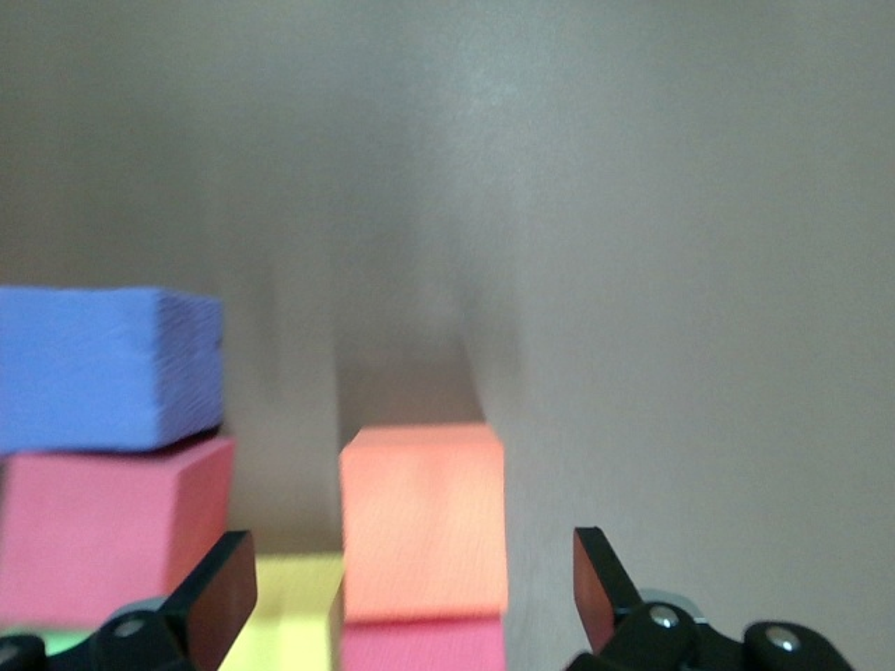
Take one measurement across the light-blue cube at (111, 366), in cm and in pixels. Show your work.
Physical size ~ 5.8 cm
Edges: (111, 290), (111, 450)
Apparent size = 450 - 290 = 160 px
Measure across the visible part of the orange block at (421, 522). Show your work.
Physical size ~ 5.6 cm
Edges: (343, 525), (504, 520)
Apparent size = sqrt((504 - 343)**2 + (525 - 520)**2) = 161 px
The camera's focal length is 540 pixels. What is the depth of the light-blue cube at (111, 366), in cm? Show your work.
Depth = focal length * physical size / apparent size = 540 * 5.8 / 160 = 19.6 cm
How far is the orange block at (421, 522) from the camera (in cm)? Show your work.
Depth = focal length * physical size / apparent size = 540 * 5.6 / 161 = 18.8 cm
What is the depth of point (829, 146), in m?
0.26
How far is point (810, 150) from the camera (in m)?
0.26
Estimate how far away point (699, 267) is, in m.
0.26
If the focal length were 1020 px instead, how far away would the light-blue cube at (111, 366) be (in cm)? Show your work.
Depth = focal length * physical size / apparent size = 1020 * 5.8 / 160 = 37.0 cm
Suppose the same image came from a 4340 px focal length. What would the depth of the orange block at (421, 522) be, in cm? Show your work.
Depth = focal length * physical size / apparent size = 4340 * 5.6 / 161 = 151.0 cm
